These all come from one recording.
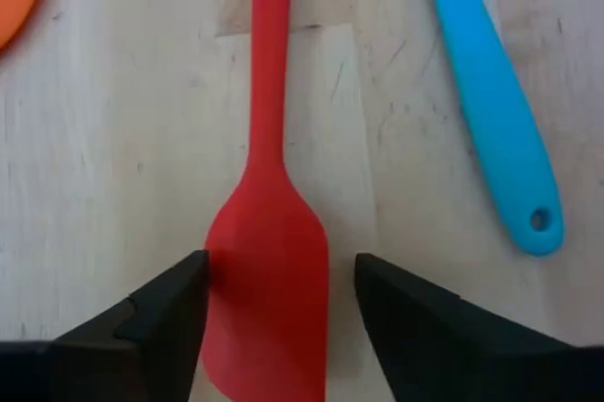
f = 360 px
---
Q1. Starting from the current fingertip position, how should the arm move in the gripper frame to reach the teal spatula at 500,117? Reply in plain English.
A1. 2.4 inches to the right, 1.7 inches up and 0.4 inches forward to reach the teal spatula at 500,117.

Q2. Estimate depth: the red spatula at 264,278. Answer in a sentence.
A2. It's 4.0 inches away.

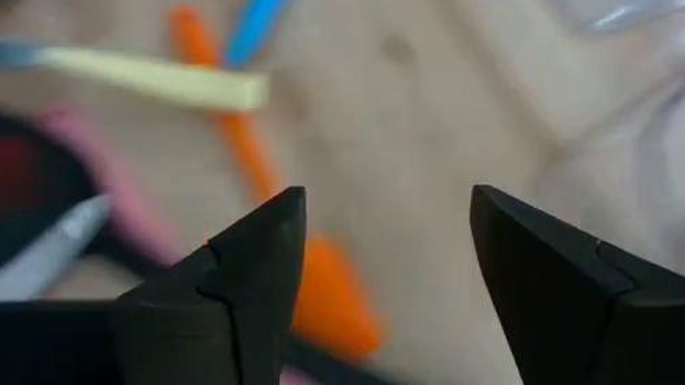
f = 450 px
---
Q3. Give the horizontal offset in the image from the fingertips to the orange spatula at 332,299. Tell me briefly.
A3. Roughly 0.9 inches to the left.

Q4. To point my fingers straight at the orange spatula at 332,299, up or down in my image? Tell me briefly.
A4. Should be down.

